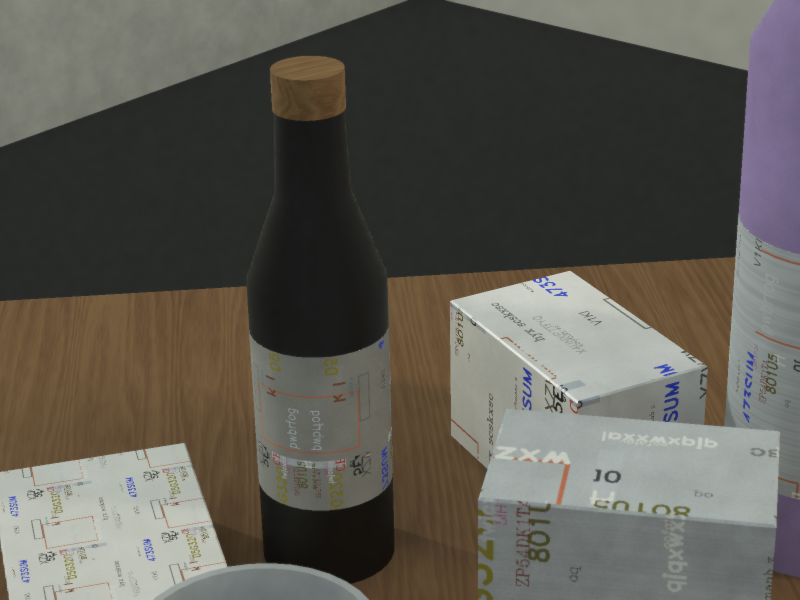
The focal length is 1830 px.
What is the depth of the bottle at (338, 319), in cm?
77.7
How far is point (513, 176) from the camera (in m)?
3.180
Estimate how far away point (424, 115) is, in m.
3.459
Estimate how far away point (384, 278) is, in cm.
77.0
